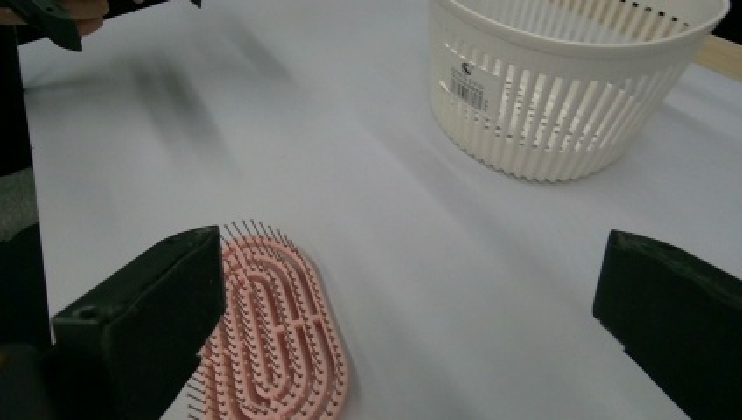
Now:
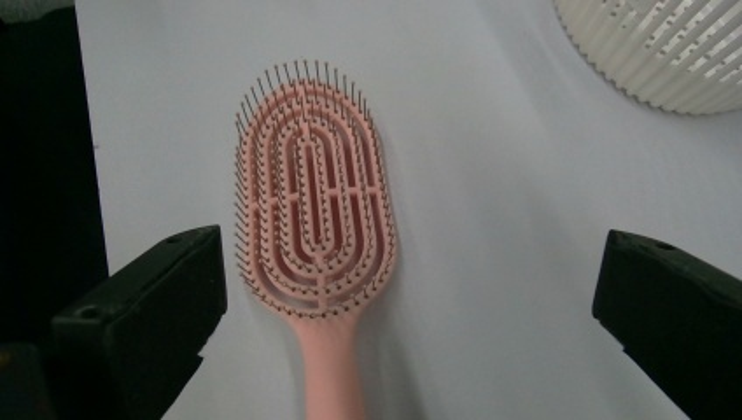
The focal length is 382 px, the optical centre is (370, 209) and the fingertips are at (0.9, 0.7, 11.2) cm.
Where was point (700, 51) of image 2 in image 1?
[563, 131]
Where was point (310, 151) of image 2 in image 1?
[252, 297]
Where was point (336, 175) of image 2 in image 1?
[279, 313]
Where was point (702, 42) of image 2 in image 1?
[561, 124]
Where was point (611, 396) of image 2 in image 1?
out of view
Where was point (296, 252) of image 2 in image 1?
[251, 398]
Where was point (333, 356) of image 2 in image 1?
out of view
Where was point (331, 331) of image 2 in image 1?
out of view
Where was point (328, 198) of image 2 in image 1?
[274, 336]
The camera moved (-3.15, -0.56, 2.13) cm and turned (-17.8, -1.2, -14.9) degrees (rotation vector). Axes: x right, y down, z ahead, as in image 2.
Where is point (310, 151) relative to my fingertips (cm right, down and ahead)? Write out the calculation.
In image 1: (252, 297)
Lens distortion: small
Corrected for the turn = (252, 297) rotated by (17.8, 1.2, 14.9) degrees = (259, 146)
Parallax in x = 259 − 310 = -51 px
Pixels from centre = 259 − 370 = -111 px
Depth = (focal length × move right − pixels from centre × move ahead) / parallax = (382 × (-3.15) − (-111) × 2.13) / (-51) = (-1203.3 − (-236.43)) / (-51) = -966.87 / (-51) = 19.0 cm
Right of the camera = (x − centre x) × depth / focal length = (310 − 370) × 19.0 / 382 = -3.0 cm
Down from the camera = (y − centre y) × depth / focal length = (151 − 209) × 19.0 / 382 = -2.9 cm
Offset = (right, down, depth) − fingertips = (-3.0, -2.9, 19.0) − (0.9, 0.7, 11.2) = (-3.9, -3.6, 7.8) cm
Between the fingers? no
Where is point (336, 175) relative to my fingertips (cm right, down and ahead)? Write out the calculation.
In image 1: (279, 313)
Lens distortion: small
Corrected for the turn = (279, 313) rotated by (17.8, 1.2, 14.9) degrees = (282, 168)
Parallax in x = 282 − 336 = -54 px
Pixels from centre = 282 − 370 = -88 px
Depth = (focal length × move right − pixels from centre × move ahead) / parallax = (382 × (-3.15) − (-88) × 2.13) / (-54) = (-1203.3 − (-187.44)) / (-54) = -1015.86 / (-54) = 18.8 cm
Right of the camera = (x − centre x) × depth / focal length = (336 − 370) × 18.8 / 382 = -1.7 cm
Down from the camera = (y − centre y) × depth / focal length = (175 − 209) × 18.8 / 382 = -1.7 cm
Offset = (right, down, depth) − fingertips = (-1.7, -1.7, 18.8) − (0.9, 0.7, 11.2) = (-2.6, -2.4, 7.6) cm
Between the fingers? no
